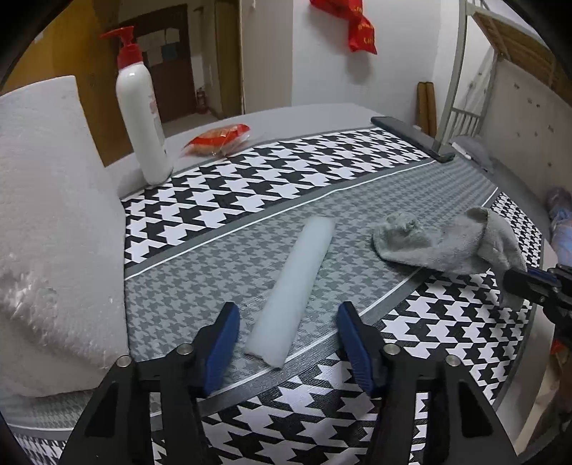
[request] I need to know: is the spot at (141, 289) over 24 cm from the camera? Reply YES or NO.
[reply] NO
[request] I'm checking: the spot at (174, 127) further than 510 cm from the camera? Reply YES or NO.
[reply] NO
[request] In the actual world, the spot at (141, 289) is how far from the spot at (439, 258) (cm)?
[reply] about 21.3 cm
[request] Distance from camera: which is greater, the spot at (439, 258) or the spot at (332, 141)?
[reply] the spot at (332, 141)
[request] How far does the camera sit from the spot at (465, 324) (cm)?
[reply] about 11.5 cm
